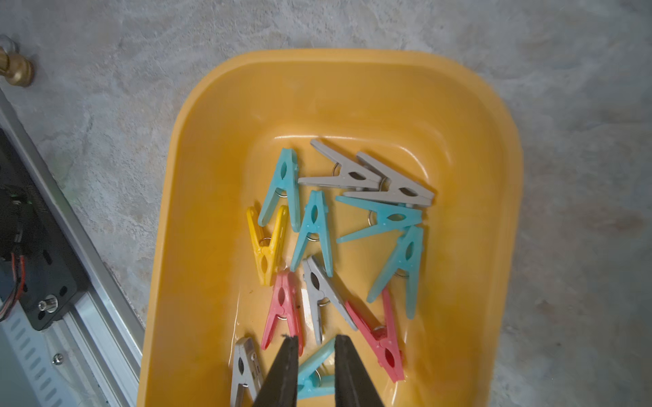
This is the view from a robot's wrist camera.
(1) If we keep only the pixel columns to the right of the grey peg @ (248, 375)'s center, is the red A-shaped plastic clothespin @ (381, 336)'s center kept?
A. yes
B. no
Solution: A
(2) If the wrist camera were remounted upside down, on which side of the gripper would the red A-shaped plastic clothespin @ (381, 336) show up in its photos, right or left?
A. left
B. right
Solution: A
